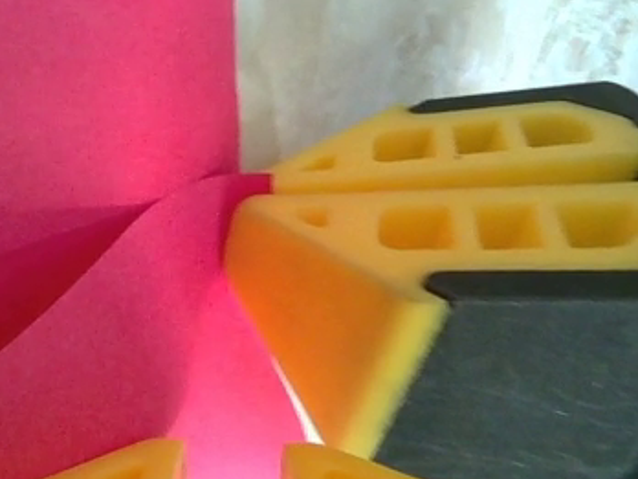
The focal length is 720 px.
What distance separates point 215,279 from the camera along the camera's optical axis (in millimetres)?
113

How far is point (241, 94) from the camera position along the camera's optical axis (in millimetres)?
114

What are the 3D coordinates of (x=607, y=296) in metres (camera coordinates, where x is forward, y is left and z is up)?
(0.077, -0.029, -0.006)

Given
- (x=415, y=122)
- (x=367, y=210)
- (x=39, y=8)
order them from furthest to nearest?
(x=415, y=122) > (x=367, y=210) > (x=39, y=8)

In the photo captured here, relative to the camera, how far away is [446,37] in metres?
0.181

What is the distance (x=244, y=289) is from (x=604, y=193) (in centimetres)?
5.0

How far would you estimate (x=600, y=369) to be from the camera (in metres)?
0.081

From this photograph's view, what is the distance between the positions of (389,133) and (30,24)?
60 mm

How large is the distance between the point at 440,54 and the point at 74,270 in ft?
0.394

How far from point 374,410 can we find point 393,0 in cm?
9.4

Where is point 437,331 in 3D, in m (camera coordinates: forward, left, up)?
(0.079, -0.012, -0.010)

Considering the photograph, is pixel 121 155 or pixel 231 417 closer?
pixel 121 155

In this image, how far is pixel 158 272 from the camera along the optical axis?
101mm

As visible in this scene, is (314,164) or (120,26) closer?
(120,26)

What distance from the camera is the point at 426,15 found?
16.6cm

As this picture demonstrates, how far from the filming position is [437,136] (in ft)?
0.374

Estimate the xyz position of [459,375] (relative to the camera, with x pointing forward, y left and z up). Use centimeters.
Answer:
(8.2, -1.5, -1.5)

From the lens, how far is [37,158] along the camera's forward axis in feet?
0.268

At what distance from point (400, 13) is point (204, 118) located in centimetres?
6.5

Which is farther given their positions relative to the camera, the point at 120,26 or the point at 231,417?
the point at 231,417

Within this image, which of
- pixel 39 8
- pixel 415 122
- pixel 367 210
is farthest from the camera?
pixel 415 122

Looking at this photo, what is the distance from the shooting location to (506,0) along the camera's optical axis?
21.2 cm
